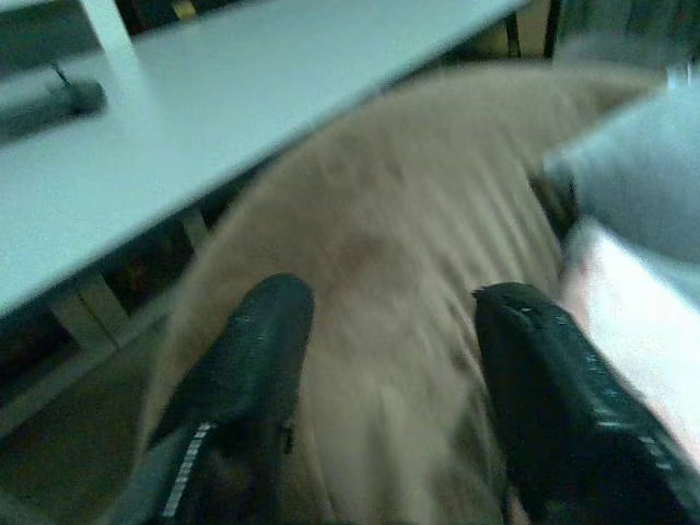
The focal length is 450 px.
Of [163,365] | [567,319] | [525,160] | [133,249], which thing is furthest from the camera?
[525,160]

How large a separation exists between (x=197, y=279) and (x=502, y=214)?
0.267 metres

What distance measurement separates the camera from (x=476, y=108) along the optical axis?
1.501 ft

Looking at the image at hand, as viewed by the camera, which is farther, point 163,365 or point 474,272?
point 474,272

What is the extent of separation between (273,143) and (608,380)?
1.386 feet

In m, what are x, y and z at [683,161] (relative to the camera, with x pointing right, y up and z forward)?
(0.285, 0.088, 0.386)

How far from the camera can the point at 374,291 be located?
30.8 cm

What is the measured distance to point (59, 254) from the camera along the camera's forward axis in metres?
0.342

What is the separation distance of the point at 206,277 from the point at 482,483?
224mm

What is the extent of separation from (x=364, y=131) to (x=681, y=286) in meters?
0.278

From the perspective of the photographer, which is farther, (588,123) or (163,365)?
(588,123)

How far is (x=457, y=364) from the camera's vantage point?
326 millimetres

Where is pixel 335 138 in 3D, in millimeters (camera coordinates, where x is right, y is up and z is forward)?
(-17, 112, 404)

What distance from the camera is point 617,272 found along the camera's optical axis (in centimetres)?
33.6

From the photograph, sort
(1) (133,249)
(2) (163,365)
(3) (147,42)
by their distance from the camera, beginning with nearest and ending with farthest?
(2) (163,365) → (1) (133,249) → (3) (147,42)

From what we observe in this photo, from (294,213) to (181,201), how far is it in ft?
0.373

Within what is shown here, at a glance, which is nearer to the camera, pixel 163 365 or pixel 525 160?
pixel 163 365

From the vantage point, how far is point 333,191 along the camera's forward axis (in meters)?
0.353

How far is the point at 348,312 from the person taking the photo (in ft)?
0.954

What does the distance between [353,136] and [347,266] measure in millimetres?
151

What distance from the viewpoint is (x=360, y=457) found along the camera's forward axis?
0.235m

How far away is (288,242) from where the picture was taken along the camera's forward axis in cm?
31.8

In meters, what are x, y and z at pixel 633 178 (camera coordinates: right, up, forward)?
(0.249, 0.075, 0.396)
